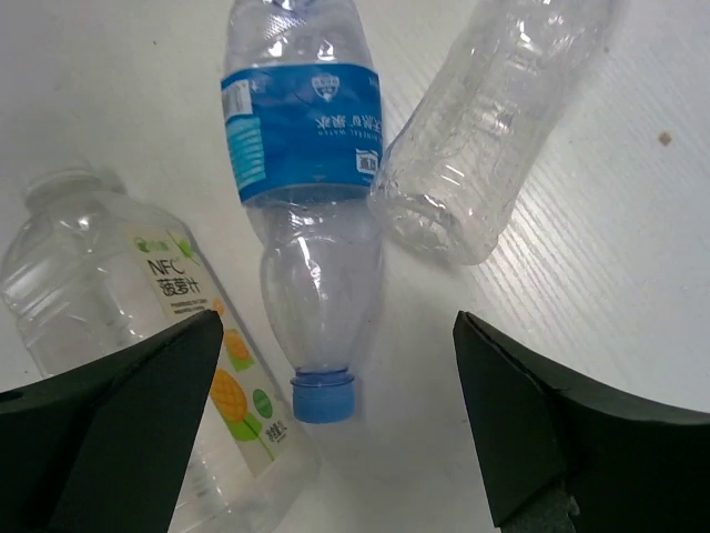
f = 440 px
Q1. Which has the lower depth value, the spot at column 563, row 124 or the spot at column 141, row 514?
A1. The spot at column 141, row 514

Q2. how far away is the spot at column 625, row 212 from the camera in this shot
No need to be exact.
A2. 22 centimetres

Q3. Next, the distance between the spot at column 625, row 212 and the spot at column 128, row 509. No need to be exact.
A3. 24 centimetres

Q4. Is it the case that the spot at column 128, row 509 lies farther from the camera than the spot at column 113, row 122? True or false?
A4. False

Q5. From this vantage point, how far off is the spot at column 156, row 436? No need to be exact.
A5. 10 centimetres

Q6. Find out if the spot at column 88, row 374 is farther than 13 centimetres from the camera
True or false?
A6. False

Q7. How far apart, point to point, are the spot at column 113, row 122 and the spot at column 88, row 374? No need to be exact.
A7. 26 centimetres

